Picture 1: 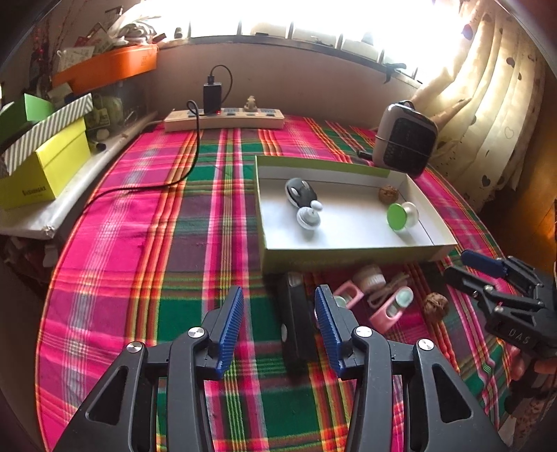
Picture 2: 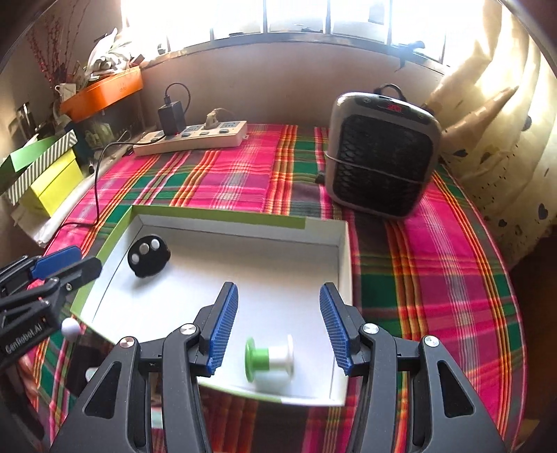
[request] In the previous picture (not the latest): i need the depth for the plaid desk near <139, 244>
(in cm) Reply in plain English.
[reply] 18.3 cm.
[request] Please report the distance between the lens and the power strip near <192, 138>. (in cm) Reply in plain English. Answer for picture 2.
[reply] 35.2 cm from the camera.
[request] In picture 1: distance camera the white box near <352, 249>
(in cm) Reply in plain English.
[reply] Roughly 16.7 cm from the viewpoint.
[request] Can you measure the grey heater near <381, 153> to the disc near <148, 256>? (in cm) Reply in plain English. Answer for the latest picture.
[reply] Close to 24.6 cm.
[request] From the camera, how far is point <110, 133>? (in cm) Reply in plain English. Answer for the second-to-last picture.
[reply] 34.6 cm from the camera.
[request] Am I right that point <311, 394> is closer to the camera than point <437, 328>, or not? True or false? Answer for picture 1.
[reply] True
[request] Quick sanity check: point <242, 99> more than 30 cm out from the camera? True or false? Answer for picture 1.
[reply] True
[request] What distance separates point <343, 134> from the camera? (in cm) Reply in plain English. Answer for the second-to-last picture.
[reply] Somewhere near 46.3 cm.
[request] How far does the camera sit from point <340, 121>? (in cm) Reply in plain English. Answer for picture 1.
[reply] Roughly 56.3 cm.
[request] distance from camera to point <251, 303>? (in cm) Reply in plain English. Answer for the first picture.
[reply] Close to 16.4 cm.
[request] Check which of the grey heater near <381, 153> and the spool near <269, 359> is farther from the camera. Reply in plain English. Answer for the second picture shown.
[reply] The grey heater is the farther one.
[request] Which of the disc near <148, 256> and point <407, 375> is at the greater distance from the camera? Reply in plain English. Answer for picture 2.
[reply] The disc near <148, 256>.
